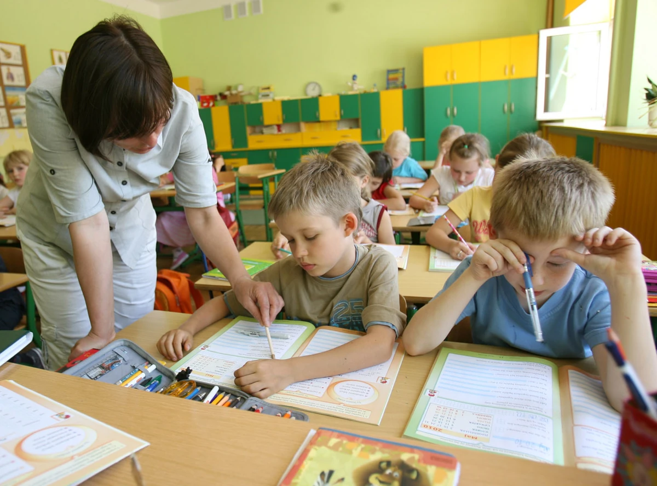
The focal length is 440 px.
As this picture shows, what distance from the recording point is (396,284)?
1.20 m

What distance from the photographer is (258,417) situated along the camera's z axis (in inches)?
23.7

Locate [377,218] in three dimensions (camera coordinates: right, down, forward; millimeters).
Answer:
(253, -129, 2252)

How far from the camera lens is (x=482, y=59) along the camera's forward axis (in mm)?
6105

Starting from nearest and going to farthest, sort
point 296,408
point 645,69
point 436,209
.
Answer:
point 296,408, point 436,209, point 645,69

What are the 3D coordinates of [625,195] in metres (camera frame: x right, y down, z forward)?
(2.16, -0.34, 3.17)

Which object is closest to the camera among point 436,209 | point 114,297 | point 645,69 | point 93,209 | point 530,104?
point 93,209

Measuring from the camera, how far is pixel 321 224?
118 centimetres

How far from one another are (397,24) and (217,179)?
4205mm

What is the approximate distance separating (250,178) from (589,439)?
457 centimetres

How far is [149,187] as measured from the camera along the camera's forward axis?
1.37 m

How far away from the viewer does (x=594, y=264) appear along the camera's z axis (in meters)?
0.84

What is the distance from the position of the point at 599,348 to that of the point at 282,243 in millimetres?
1397

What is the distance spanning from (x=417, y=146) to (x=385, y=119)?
0.67m

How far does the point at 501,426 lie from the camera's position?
2.38 feet

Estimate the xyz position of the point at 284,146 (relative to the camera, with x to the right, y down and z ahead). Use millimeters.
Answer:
(-754, -1644, 7465)

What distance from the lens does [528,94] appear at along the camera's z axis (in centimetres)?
609

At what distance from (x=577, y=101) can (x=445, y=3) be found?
2.51m

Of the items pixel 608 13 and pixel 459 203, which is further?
pixel 608 13

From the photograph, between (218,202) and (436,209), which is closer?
(436,209)

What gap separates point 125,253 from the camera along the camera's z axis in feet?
4.78

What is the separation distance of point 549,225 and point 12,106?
21.3 feet

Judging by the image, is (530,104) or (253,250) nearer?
(253,250)
